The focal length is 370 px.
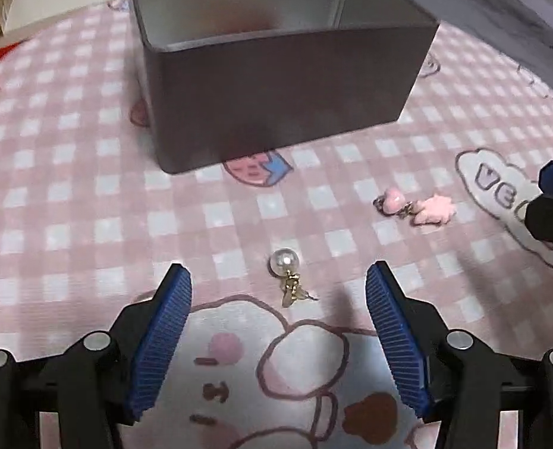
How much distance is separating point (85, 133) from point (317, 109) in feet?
0.39

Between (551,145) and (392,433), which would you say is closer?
(392,433)

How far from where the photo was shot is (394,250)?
0.513 feet

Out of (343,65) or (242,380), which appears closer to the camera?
(242,380)

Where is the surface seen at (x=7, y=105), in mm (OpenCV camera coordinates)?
(-164, -66, 171)

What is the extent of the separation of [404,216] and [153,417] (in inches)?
5.35

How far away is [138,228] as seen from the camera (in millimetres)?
146

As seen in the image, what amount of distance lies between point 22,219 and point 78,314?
2.15 inches

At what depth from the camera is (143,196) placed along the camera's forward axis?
154 mm

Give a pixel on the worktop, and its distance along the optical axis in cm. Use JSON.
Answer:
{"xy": [39, 226], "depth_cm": 13.8}

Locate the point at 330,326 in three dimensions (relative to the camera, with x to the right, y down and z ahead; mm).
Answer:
(20, 39, 135)

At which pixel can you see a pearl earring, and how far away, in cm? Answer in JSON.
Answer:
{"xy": [284, 263], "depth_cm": 14.5}

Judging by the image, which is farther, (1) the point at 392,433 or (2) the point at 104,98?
(2) the point at 104,98

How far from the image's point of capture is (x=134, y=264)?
0.14m

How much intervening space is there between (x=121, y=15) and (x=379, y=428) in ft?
1.00

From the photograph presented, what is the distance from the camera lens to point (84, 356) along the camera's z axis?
0.07 meters

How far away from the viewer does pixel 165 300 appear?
3.83 inches

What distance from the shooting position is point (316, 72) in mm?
145

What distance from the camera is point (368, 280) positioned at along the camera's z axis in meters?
0.12
